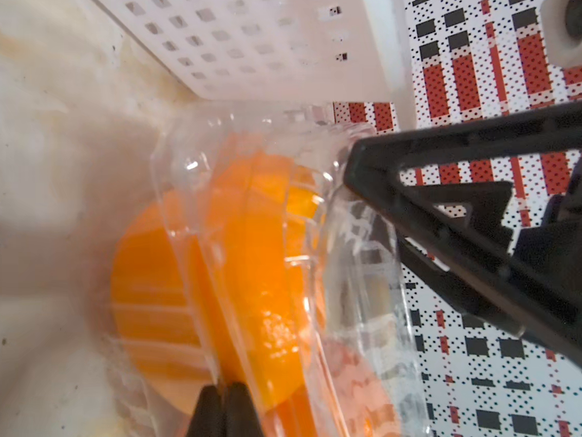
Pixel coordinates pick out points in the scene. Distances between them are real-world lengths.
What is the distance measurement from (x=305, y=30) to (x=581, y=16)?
104 mm

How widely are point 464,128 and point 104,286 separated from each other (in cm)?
12.8

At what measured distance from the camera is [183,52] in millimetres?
148

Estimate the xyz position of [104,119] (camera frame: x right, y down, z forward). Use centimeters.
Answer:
(-7.5, -3.7, 12.6)

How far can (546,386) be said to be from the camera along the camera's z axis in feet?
1.51

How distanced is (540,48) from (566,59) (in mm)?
382

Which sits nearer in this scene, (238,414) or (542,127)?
(238,414)

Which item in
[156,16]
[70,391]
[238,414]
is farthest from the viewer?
[156,16]

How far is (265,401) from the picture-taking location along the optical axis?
0.339 feet

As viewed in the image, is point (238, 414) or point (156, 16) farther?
point (156, 16)

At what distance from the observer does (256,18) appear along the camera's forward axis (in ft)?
0.43

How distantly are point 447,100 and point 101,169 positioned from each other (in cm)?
48.9

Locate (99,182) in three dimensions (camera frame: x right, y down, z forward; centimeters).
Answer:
(-7.4, -1.3, 12.2)

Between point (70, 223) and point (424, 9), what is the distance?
0.56 meters

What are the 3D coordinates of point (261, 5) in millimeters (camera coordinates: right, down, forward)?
(-11, -73, 125)

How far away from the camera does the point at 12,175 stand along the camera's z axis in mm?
91

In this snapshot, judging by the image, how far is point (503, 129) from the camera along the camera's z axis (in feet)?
0.36

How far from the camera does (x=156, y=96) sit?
0.16 metres

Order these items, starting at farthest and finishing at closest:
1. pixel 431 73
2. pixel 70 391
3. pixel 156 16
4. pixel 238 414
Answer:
1. pixel 431 73
2. pixel 156 16
3. pixel 70 391
4. pixel 238 414

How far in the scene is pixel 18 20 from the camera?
96mm

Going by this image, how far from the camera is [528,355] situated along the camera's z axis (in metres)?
0.47

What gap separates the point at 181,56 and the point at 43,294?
0.11 metres
